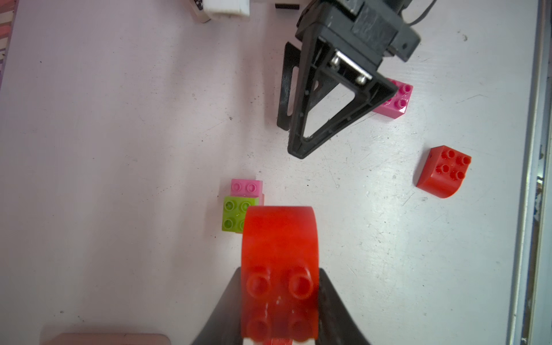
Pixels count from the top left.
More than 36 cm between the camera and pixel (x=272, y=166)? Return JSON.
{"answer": false}
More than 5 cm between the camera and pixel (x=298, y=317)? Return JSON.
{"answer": true}
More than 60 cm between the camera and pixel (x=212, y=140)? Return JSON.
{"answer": false}
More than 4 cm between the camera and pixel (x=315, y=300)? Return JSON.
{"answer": true}
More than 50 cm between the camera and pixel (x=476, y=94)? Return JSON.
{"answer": false}
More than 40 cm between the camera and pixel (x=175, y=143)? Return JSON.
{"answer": false}
